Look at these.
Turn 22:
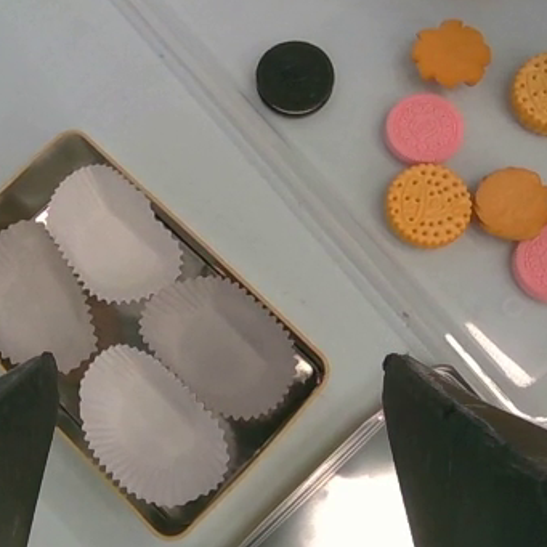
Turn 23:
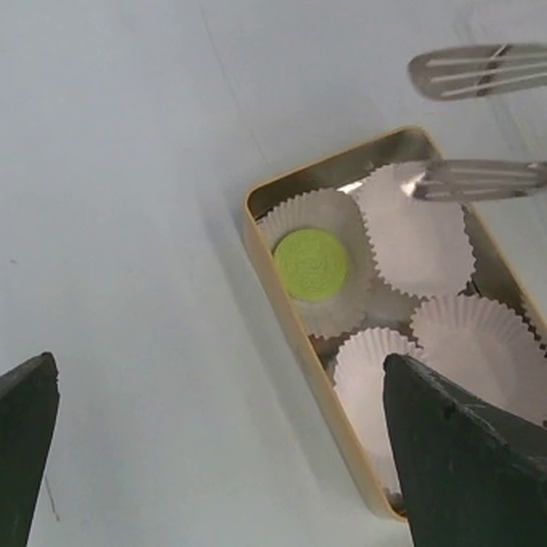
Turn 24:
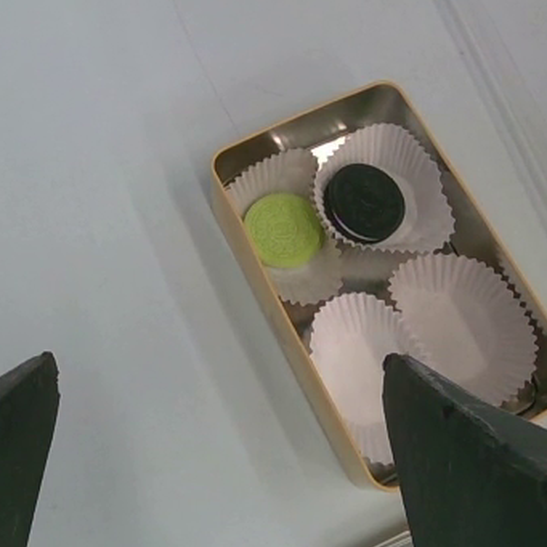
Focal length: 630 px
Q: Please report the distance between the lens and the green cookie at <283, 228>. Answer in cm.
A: 35.4 cm
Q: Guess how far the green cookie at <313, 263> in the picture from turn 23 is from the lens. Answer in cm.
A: 36.9 cm
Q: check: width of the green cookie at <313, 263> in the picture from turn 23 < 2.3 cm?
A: No
